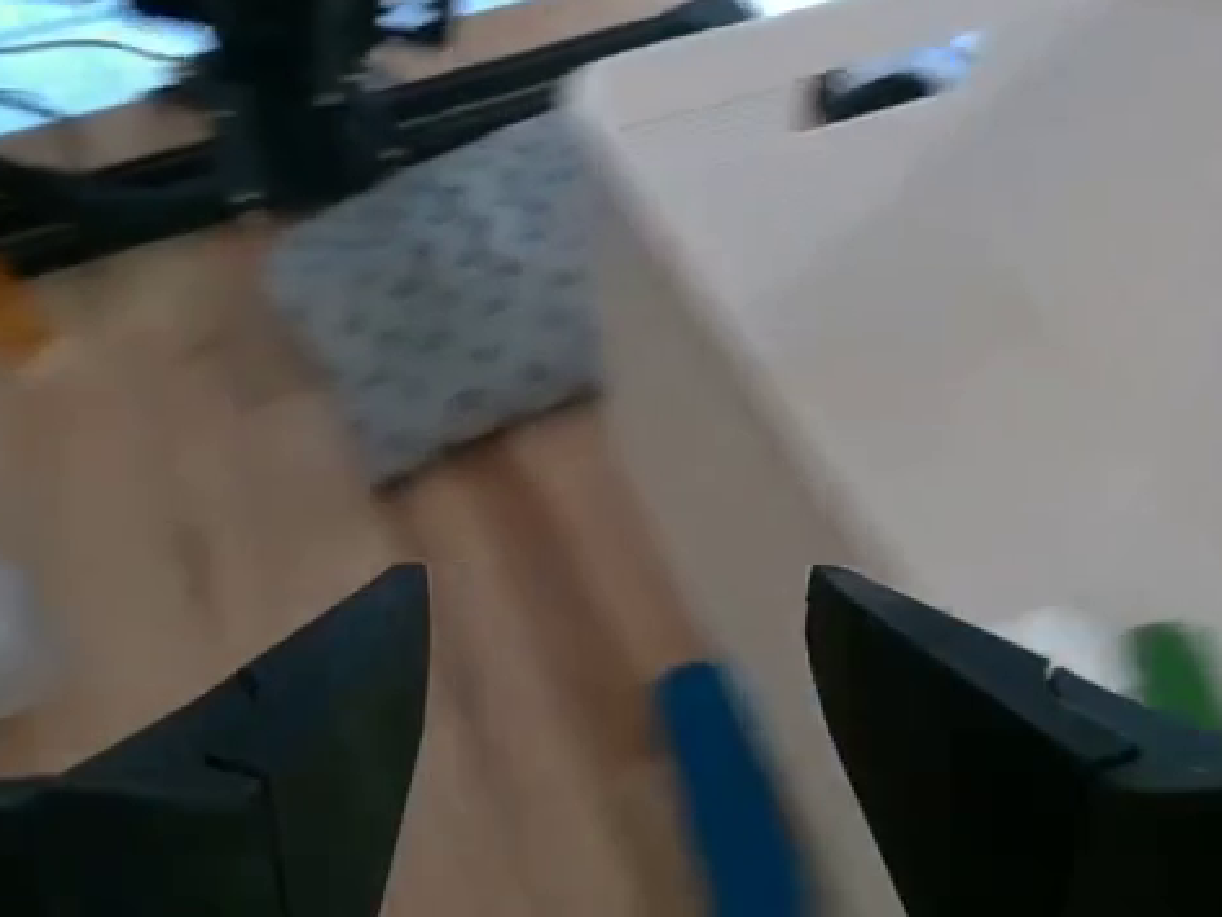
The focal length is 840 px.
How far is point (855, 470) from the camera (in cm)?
43.8
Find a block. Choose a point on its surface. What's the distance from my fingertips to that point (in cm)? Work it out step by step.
Where the fingertips would meet: at (626, 598), depth ≈ 10.9 cm
Block: at (731, 762), depth ≈ 33.8 cm
Forward = object depth - fingertip depth = 33.8 - 10.9 = 22.9 cm
Right of the fingertips ≈ 6.5 cm
Down from the fingertips ≈ 10.6 cm
Total distance = sqrt(forward^2 + right^2 + down^2) = sqrt(22.9^2 + 6.5^2 + 10.6^2) = 26.1 cm
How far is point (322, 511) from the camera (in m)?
0.44
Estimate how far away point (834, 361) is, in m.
0.48
